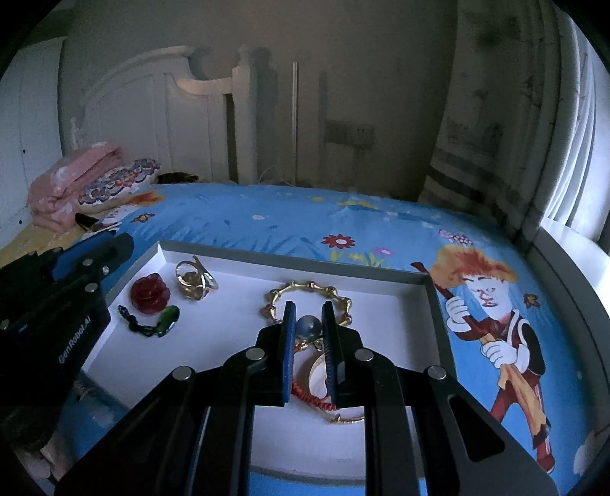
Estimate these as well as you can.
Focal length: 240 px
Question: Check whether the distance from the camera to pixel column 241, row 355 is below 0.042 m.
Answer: No.

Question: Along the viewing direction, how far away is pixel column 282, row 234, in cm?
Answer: The depth is 31.0 cm.

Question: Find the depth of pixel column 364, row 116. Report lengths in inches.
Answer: The depth is 28.4 in.

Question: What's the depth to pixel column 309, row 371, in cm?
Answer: Roughly 14.7 cm.

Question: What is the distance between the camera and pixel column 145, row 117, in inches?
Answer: Its depth is about 31.1 in.

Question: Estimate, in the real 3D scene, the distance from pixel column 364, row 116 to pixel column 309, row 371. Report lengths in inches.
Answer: Best guess: 32.7 in.

